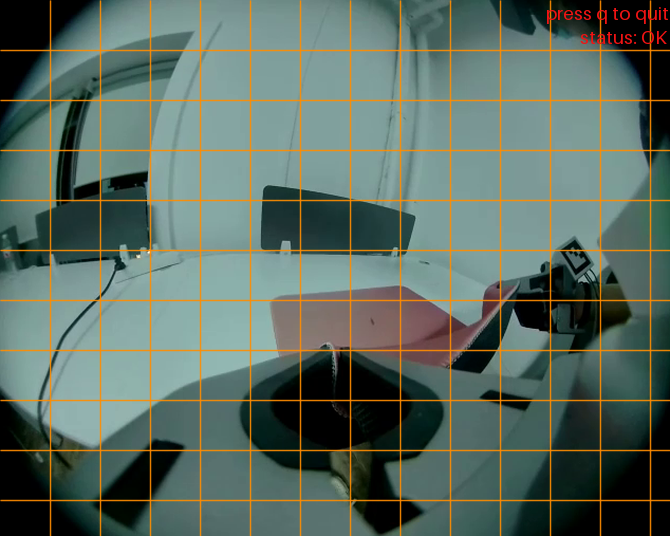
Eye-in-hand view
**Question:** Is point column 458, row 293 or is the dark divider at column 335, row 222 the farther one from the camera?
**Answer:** The dark divider at column 335, row 222

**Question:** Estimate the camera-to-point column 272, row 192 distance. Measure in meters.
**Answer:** ~0.519 m

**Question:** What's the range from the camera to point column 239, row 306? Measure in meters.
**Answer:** ~0.279 m

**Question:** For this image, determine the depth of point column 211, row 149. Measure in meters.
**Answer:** ~0.443 m

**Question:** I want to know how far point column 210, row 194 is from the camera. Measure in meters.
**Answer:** ~0.507 m

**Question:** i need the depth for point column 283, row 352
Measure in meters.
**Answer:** ~0.200 m

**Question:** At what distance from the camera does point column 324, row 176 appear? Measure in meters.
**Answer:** ~0.698 m

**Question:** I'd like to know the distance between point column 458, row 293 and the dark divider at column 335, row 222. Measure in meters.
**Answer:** ~0.576 m

